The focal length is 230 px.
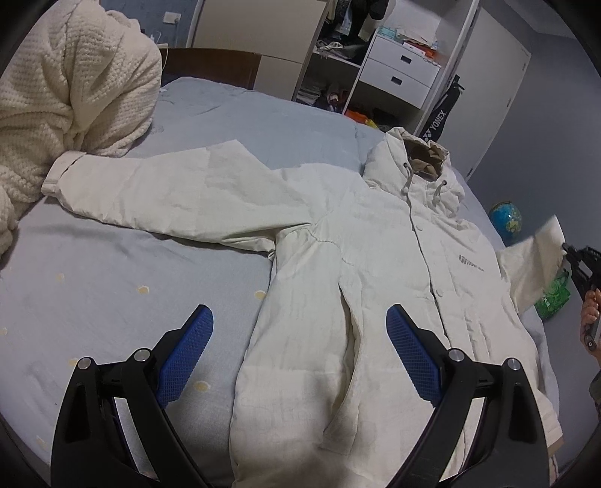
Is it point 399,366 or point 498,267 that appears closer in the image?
point 399,366

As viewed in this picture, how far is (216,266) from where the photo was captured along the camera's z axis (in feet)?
0.812

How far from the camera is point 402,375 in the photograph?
0.569 ft

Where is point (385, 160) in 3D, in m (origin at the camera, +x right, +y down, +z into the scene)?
(0.189, -0.189, 0.463)

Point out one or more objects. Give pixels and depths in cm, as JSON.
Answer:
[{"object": "bed", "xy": [112, 270], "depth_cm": 19.8}]

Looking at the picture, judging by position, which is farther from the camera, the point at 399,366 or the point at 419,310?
the point at 419,310

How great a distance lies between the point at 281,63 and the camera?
3.824 ft

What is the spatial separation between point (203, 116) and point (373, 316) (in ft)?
2.277

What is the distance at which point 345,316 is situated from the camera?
209 mm

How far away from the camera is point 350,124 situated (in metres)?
0.851

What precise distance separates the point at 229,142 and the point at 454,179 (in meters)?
0.505

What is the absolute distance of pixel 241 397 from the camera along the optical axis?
13.3 cm

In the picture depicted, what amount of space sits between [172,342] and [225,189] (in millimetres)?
258

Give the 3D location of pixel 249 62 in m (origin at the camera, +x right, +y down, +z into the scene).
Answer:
(-0.242, -0.876, 0.829)

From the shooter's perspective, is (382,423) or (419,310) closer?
(382,423)

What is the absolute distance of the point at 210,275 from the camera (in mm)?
237

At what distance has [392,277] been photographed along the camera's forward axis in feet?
0.966

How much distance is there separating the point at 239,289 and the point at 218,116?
23.52 inches
